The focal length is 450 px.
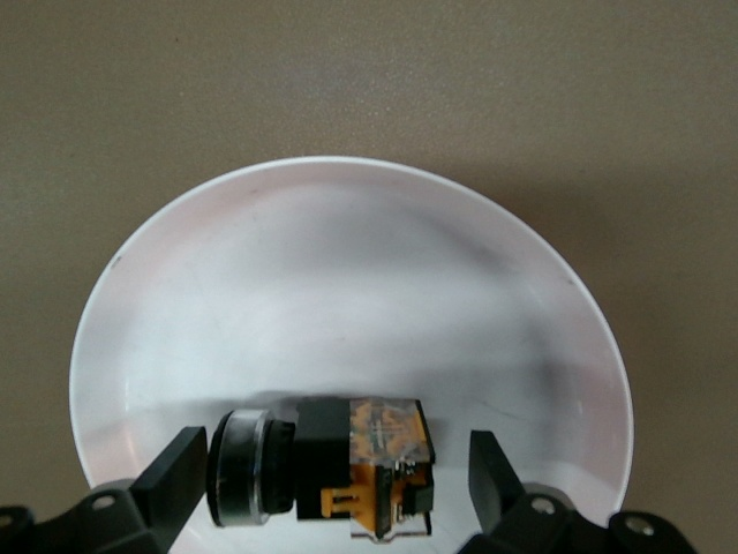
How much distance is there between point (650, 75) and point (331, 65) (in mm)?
94

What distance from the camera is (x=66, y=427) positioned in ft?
0.594

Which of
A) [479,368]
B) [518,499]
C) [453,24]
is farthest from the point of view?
[479,368]

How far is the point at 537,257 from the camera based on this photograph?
0.128 metres

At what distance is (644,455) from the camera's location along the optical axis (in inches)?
6.12

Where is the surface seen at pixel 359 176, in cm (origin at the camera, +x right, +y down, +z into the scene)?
(-0.4, -3.0, 13.1)

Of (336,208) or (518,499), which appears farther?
(336,208)

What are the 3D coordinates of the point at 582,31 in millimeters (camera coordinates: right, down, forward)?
(61, -71, 128)

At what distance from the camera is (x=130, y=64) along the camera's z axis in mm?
144

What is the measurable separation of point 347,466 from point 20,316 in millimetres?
142

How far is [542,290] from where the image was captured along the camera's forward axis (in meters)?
0.136

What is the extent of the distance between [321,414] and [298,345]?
2.6cm

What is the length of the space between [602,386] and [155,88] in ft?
0.560

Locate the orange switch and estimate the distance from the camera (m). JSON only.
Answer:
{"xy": [329, 473], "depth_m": 0.129}

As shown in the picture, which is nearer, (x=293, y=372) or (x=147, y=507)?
(x=147, y=507)

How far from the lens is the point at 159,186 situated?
153 mm

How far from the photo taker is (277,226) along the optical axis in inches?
5.79

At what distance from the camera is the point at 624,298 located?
0.472 ft
